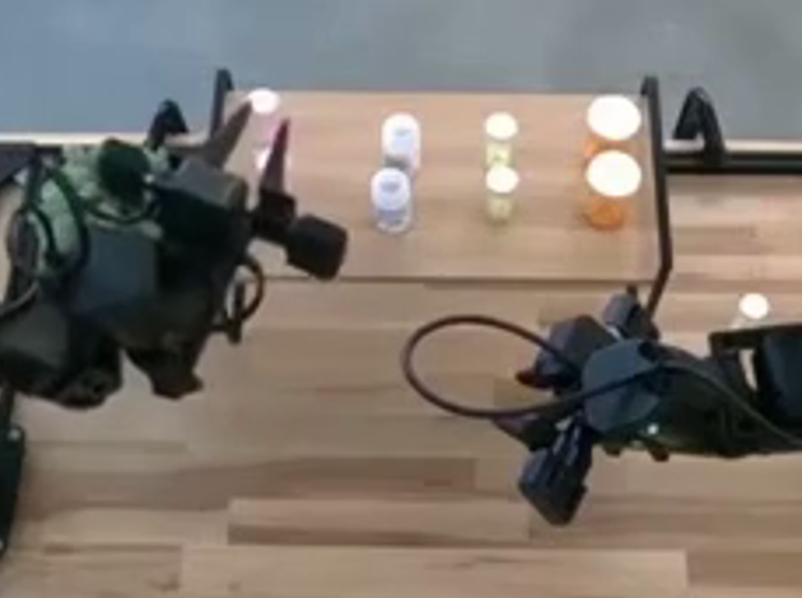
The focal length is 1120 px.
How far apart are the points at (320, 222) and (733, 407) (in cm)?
31.4
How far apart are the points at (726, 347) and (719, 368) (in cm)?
2.4
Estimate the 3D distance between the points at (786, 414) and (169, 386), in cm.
42.7
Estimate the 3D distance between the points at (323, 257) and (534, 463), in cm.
21.1
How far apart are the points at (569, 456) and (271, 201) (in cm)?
28.4
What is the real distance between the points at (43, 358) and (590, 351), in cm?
37.7
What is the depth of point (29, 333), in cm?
76.8
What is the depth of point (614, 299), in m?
0.86
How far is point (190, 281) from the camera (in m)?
0.78
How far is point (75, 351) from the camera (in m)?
0.78
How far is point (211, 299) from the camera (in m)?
0.80
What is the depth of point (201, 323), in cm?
79.0
